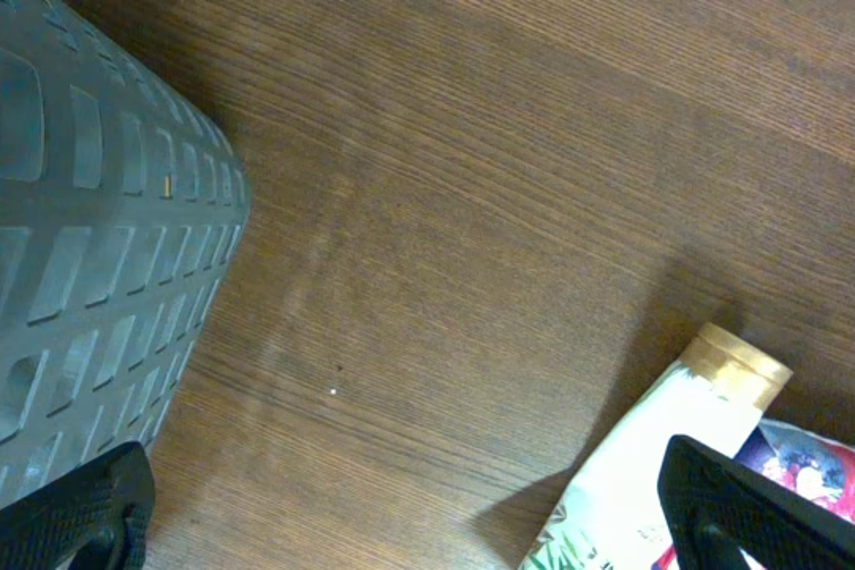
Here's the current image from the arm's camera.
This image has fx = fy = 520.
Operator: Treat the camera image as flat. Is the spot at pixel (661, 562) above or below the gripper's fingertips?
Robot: below
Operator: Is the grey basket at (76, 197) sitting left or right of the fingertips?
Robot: left
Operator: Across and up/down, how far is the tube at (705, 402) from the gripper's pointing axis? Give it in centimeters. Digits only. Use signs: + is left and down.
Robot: [-15.6, 10.2]
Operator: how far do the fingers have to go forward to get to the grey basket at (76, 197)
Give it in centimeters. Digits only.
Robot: 5.0
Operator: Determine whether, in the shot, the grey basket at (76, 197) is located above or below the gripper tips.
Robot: above
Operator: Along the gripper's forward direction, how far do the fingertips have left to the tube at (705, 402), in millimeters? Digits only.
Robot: 144
